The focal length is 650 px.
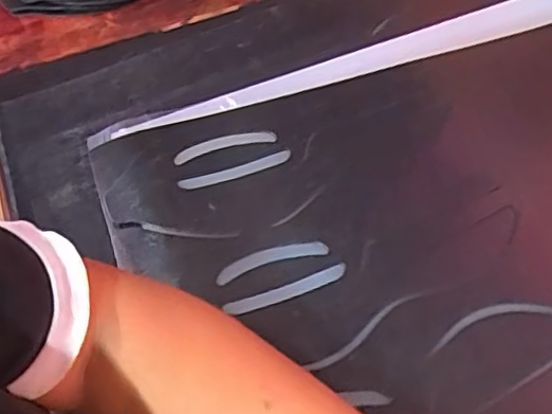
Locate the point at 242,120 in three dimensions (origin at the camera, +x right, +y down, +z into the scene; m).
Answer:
(-0.028, -0.071, 0.523)

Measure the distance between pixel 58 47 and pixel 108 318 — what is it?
14.44 inches

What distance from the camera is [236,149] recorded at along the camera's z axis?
514mm

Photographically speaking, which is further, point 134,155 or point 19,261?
point 134,155

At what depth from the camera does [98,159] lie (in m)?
0.51

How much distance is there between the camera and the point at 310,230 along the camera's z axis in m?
0.49

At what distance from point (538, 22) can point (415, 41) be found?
0.352 ft

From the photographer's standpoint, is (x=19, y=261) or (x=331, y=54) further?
(x=331, y=54)

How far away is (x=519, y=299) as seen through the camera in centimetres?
47.8

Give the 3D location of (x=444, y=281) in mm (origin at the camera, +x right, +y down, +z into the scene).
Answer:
(115, 50, 481)

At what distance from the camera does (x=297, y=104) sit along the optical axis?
538 mm

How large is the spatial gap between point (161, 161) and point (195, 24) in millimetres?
173

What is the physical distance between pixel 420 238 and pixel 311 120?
12.5cm

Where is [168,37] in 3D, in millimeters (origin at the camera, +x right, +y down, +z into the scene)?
(-101, -160, 593)

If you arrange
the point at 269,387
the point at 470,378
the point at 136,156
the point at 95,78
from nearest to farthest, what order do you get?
the point at 269,387 < the point at 470,378 < the point at 136,156 < the point at 95,78

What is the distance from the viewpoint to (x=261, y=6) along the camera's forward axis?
0.62 metres

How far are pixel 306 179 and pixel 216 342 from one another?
7.82 inches

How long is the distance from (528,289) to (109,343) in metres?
0.30

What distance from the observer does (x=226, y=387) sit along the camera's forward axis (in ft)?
1.11

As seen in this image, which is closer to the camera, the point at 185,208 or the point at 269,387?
the point at 269,387

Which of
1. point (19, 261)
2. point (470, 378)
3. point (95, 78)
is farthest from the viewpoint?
point (95, 78)

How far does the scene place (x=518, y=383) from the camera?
17.93 inches

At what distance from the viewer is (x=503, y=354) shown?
0.46 m
